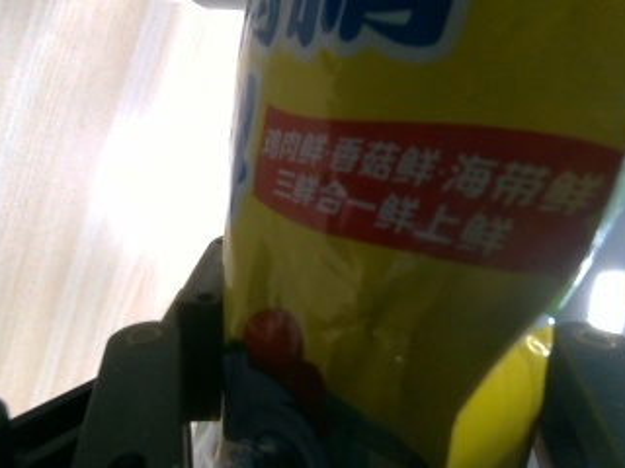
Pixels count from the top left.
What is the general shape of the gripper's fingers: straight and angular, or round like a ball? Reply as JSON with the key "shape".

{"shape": "straight and angular"}

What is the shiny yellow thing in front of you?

It is a plastic food seasoning packet with Chinese writing on it.

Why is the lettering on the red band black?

It isn't black; it's whitish.

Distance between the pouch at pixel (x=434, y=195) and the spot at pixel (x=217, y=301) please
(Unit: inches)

1.9 inches

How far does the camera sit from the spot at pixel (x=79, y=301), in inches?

8.9 inches

